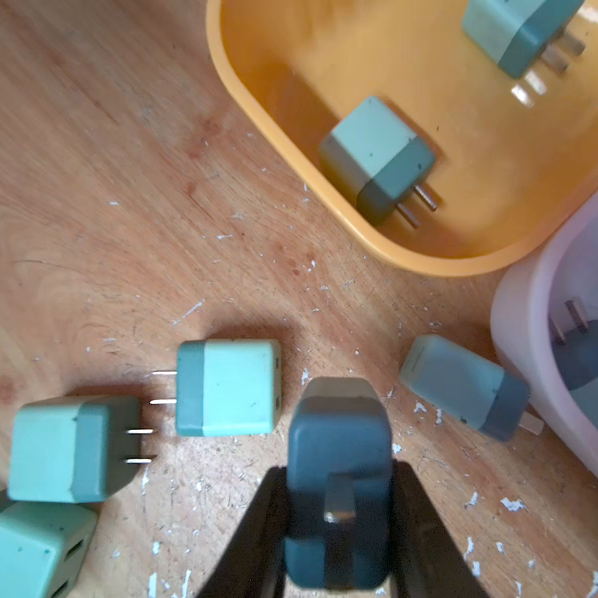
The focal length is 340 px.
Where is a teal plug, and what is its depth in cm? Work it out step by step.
Pixel: (339, 441)
Edges: (286, 482), (391, 485)
Apparent size = sqrt((391 - 286)**2 + (485 - 482)**2) = 105 px
Real size ~ 2.4 cm
Depth = focal length * real size / apparent size = 340 * 2.4 / 105 = 7.8 cm
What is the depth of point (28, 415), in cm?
15.3
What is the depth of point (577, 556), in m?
0.169
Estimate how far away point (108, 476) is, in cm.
15.3
